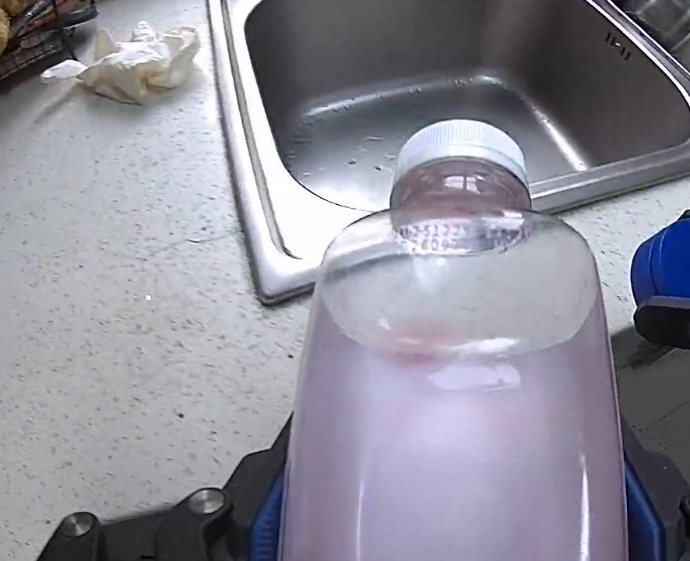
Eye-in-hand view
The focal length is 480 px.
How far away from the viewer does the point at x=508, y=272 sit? ~0.094 m.
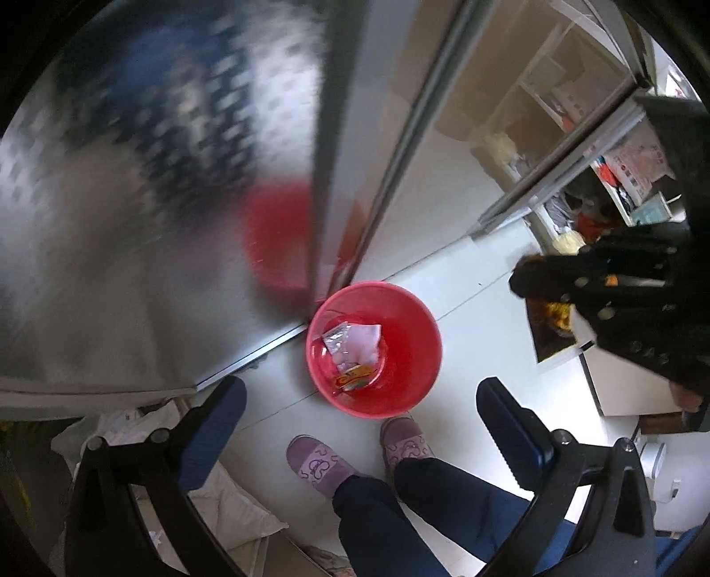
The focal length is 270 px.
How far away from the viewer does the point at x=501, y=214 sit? ~0.654 m.
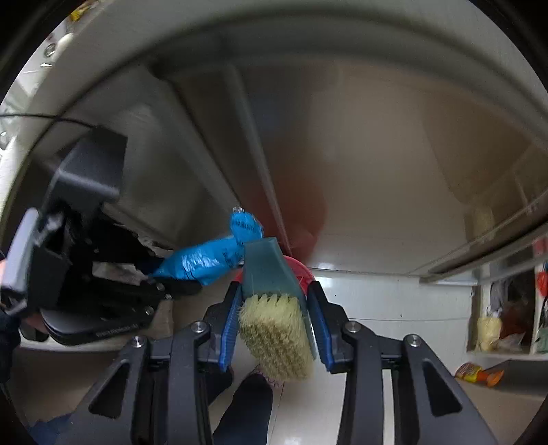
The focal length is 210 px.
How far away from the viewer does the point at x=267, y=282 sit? ~0.105 m.
